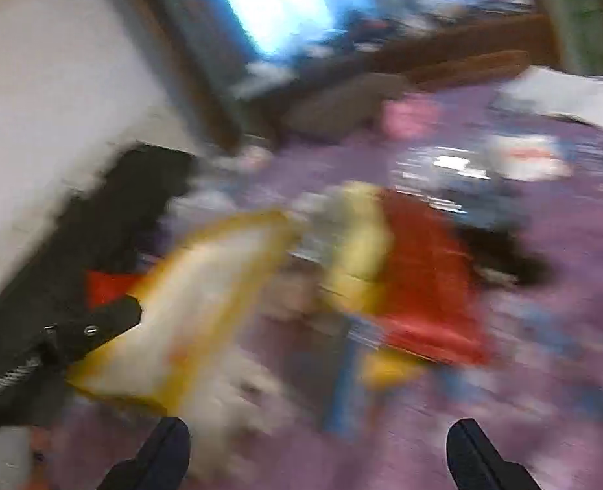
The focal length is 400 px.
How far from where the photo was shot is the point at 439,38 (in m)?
1.128

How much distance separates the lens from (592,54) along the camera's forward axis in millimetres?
983

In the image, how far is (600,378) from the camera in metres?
0.197

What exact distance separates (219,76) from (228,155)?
404 mm

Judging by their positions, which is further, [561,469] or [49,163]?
[49,163]

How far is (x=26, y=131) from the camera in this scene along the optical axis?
1.310 m

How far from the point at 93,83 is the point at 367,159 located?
151.6 cm

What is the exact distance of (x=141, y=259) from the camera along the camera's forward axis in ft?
4.620

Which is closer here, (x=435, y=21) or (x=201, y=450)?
(x=201, y=450)

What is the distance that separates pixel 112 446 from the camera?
334mm

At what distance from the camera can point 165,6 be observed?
1565 mm

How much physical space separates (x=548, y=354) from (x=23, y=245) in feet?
5.307

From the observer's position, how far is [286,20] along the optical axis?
1661mm

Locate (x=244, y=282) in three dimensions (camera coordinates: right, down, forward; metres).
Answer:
(-0.057, 0.038, 0.399)

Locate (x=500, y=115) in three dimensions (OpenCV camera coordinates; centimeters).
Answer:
(35.8, -25.4, 64.5)

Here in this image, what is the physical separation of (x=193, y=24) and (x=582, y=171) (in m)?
1.666

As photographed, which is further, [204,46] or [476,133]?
[204,46]
